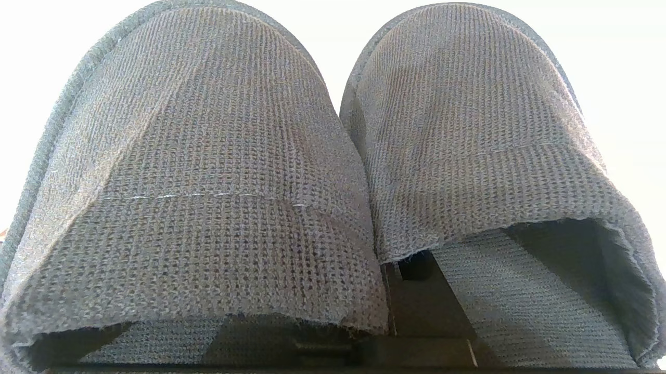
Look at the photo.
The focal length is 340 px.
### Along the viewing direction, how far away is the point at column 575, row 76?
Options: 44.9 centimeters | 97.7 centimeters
44.9 centimeters

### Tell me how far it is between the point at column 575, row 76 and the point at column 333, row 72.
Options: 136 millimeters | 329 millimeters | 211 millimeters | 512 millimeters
329 millimeters

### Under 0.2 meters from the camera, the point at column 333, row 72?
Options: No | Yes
No

